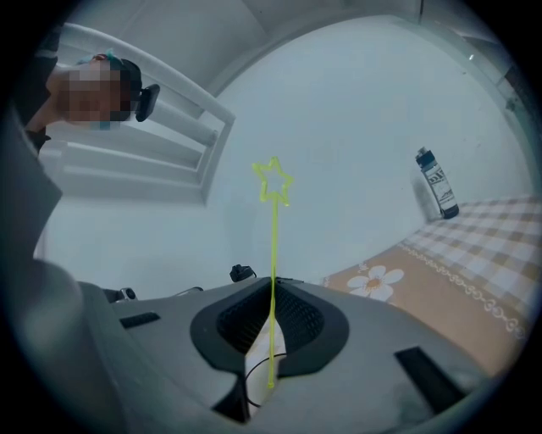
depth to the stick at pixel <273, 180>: 64 cm.
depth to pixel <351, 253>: 46 cm.
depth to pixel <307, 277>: 55 cm.
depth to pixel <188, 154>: 89 cm.
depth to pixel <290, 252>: 59 cm.
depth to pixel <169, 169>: 78 cm.
